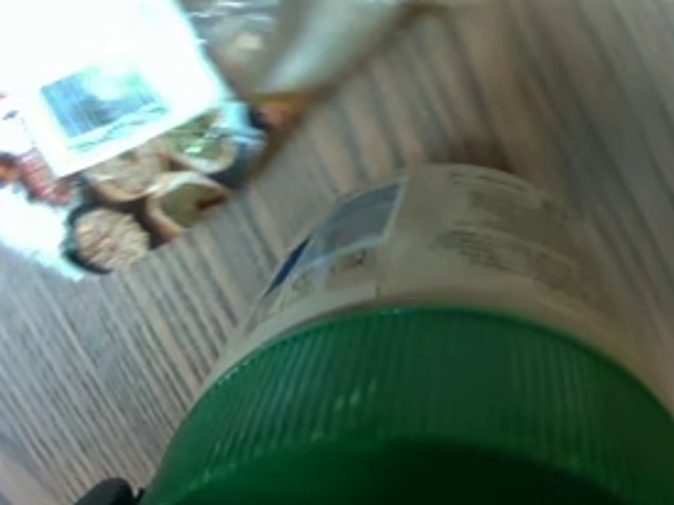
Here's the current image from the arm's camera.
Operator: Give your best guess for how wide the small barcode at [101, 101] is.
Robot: About 1.3 cm across.
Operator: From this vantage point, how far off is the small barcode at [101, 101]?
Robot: The small barcode at [101, 101] sits about 15.1 cm away.
